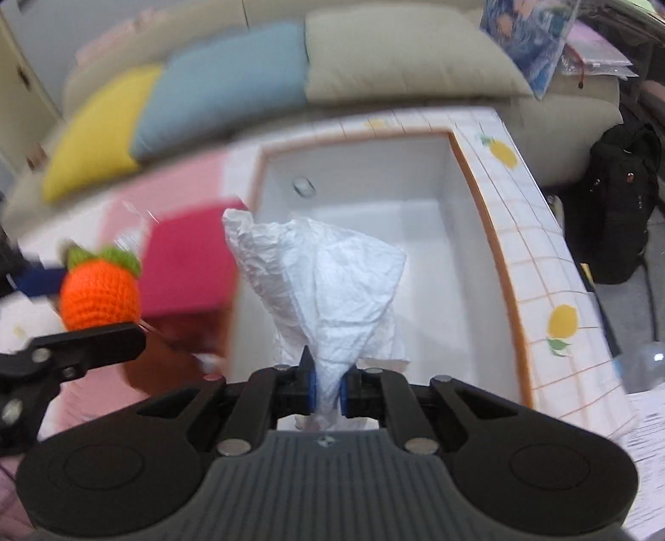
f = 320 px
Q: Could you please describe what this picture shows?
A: A black gripper holds a crumpled white cloth or tissue over an open white box on a covered table, with a sofa and cushions behind it.
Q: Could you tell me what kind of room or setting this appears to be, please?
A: A living room or lounge area
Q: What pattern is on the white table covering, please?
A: It has a grid of thin lines with yellow lemons and green leaves.
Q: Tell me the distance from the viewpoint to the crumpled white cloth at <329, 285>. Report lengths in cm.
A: 11.8 centimeters
